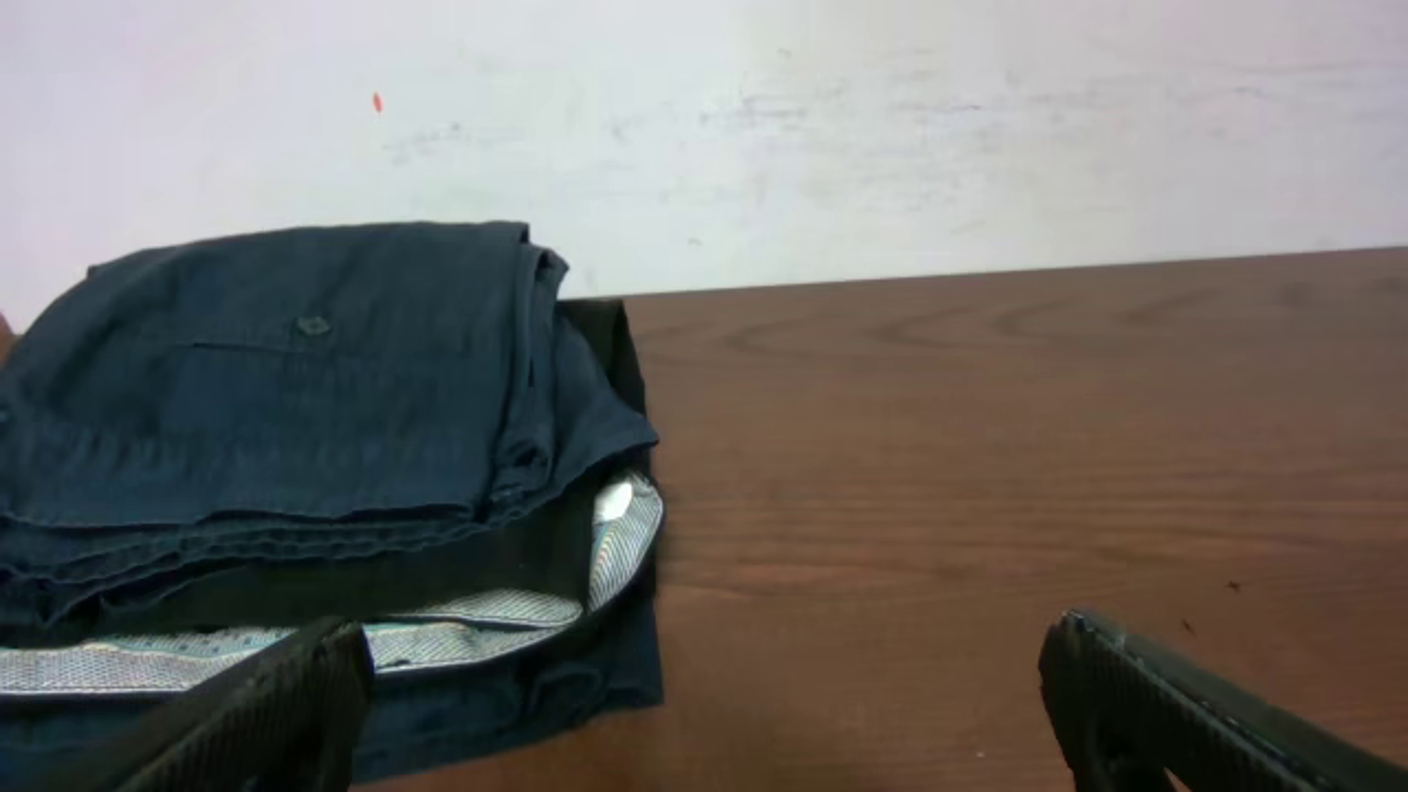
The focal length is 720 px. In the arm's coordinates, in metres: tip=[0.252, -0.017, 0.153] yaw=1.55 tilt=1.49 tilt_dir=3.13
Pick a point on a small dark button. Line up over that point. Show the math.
Small dark button: pixel (315, 326)
Where the gripper would land: below the picture
Gap right in the picture ≈ -0.180 m
Gap up in the picture ≈ 0.225 m
Picture right, in the arm's axes = (cos(yaw), sin(yaw)) = (cos(1.55), sin(1.55)) = (0.021, 1.000)
Picture up, in the arm's axes = (-sin(yaw), cos(yaw)) = (-1.000, 0.021)
Move = gap right · picture right + gap up · picture up = -0.180 · (0.021, 1.000) + 0.225 · (-1.000, 0.021) = (-0.229, -0.175) m
Target = tip + move = (0.252, -0.017) + (-0.229, -0.175) = (0.023, -0.192) m
Distance to move = √((-0.229)² + (-0.175)²) = 0.288 m
Lined up already (within 0.02 m)? 0.288 ≥ 0.02, so no
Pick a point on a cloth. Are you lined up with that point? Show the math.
Cloth: pixel (311, 394)
Where the gripper would land: below the picture
Gap right in the picture ≈ -0.167 m
Gap up in the picture ≈ 0.189 m
Picture right, in the arm's axes = (cos(yaw), sin(yaw)) = (cos(1.55), sin(1.55)) = (0.021, 1.000)
Picture up, in the arm's axes = (-sin(yaw), cos(yaw)) = (-1.000, 0.021)
Move = gap right · picture right + gap up · picture up = -0.167 · (0.021, 1.000) + 0.189 · (-1.000, 0.021) = (-0.193, -0.163) m
Target = tip + move = (0.252, -0.017) + (-0.193, -0.163) = (0.059, -0.180) m
Distance to move = √((-0.193)² + (-0.163)²) = 0.253 m
Lined up (within 0.02 m)? 0.253 ≥ 0.02, so no
